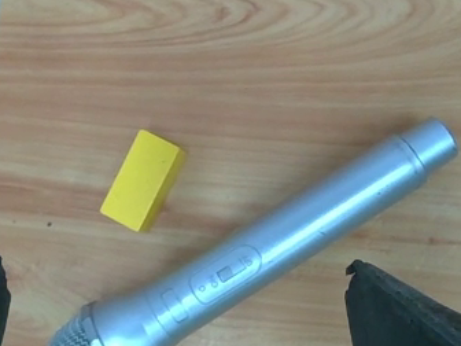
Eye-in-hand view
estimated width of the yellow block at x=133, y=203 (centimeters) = 2.9
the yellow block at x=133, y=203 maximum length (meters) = 0.049
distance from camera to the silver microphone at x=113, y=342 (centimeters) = 29.4
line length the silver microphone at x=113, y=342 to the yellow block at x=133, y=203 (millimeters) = 72
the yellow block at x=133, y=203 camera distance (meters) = 0.315
